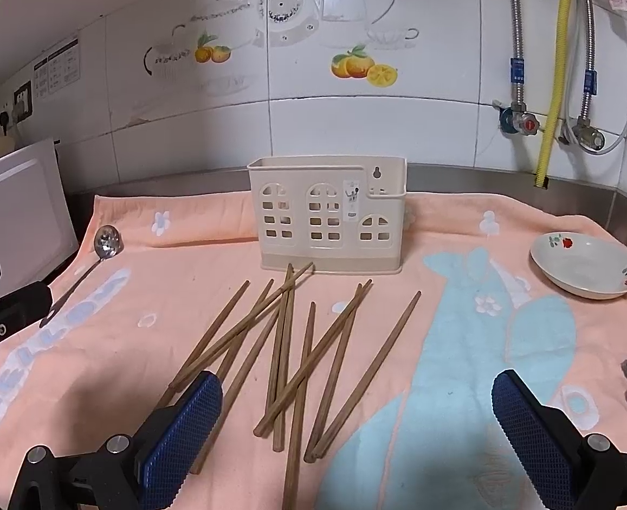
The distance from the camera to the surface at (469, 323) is 323 mm.
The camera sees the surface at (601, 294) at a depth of 300 mm.
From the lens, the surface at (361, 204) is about 388 mm away.
